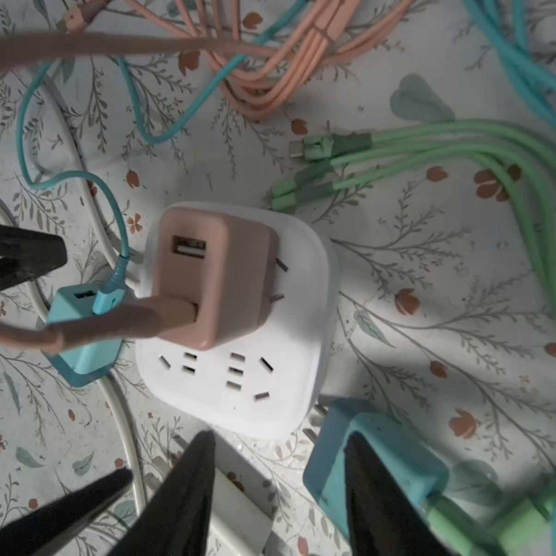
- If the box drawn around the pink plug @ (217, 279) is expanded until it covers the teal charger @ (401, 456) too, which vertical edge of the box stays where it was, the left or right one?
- Left.
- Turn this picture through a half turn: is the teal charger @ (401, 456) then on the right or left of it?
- Left.
